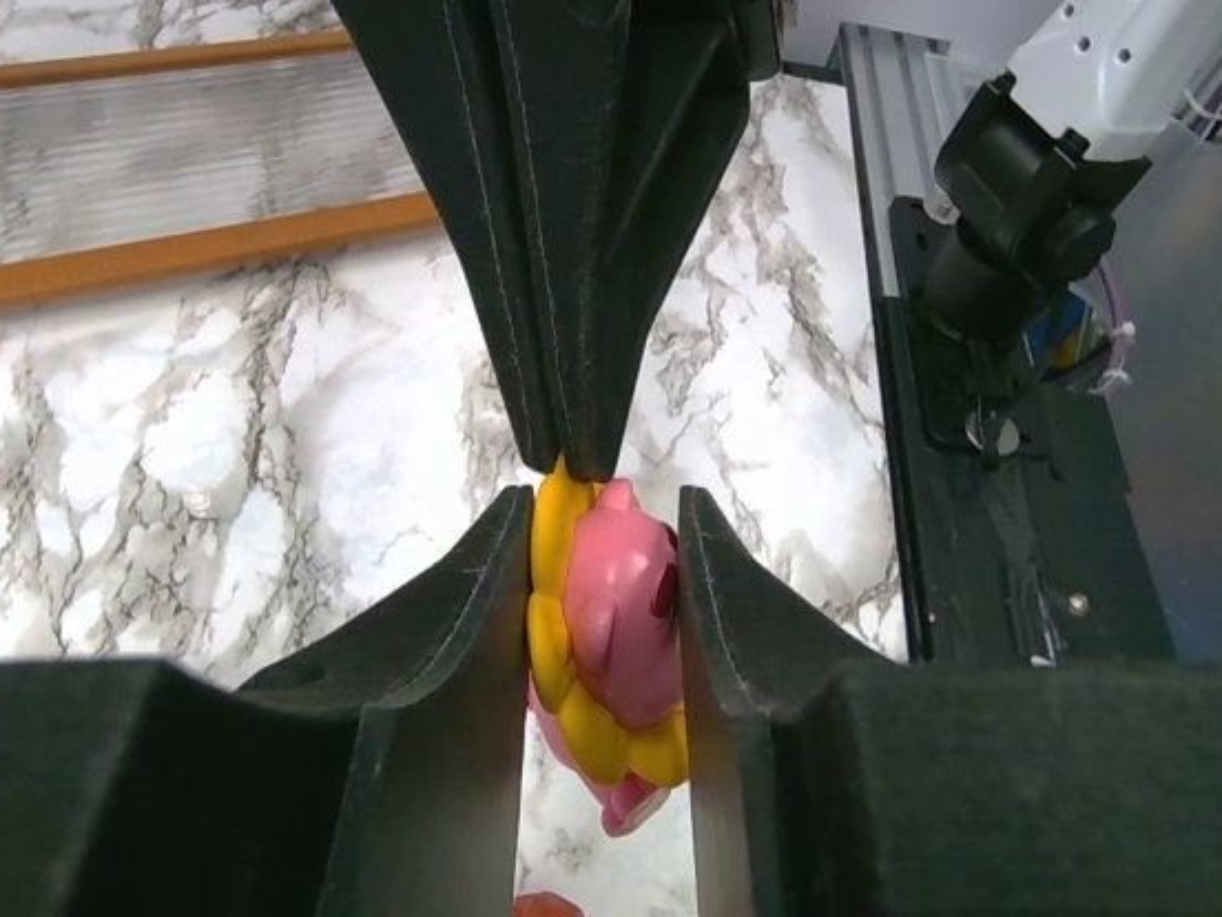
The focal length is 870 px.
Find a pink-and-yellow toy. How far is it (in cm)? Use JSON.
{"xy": [605, 652], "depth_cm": 12.8}
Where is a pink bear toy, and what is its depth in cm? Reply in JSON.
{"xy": [618, 594], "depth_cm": 13.0}
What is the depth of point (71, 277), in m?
0.411
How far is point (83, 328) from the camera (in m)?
0.419
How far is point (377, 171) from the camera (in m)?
0.518
